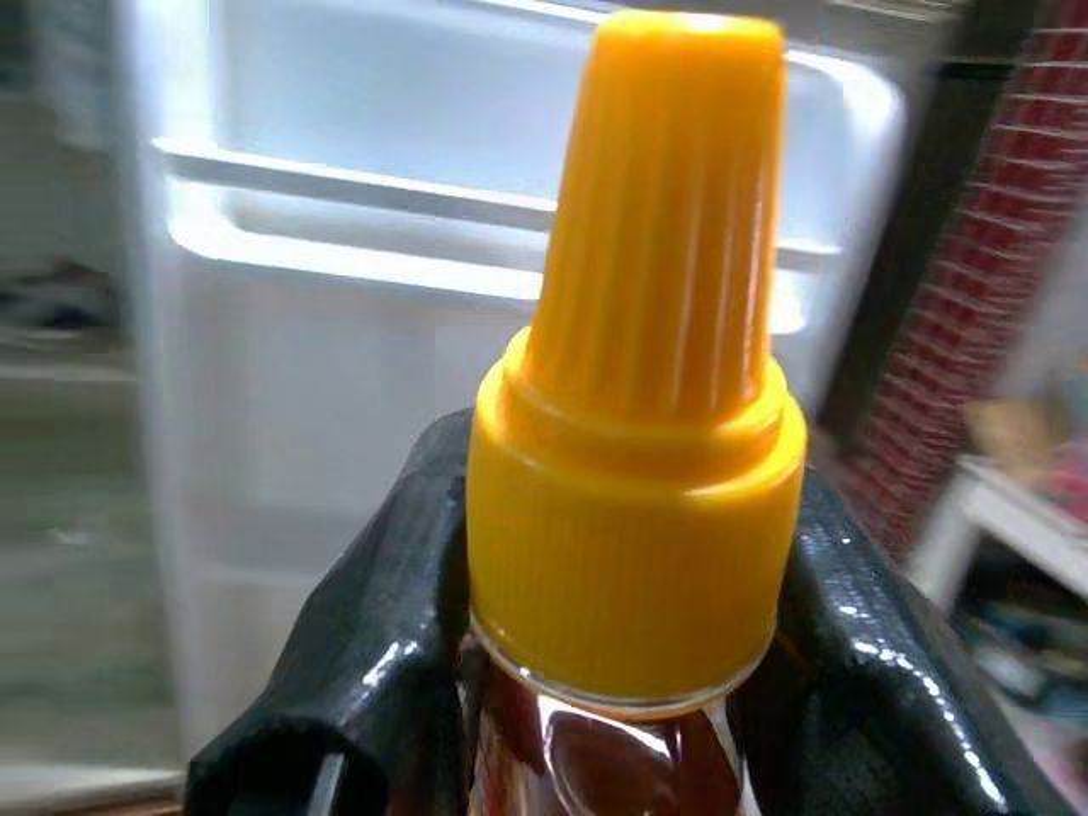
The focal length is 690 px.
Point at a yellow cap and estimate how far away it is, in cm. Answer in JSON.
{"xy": [636, 454], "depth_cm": 5.6}
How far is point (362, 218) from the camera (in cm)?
35.5
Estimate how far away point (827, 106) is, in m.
0.375
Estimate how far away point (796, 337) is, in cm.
38.3
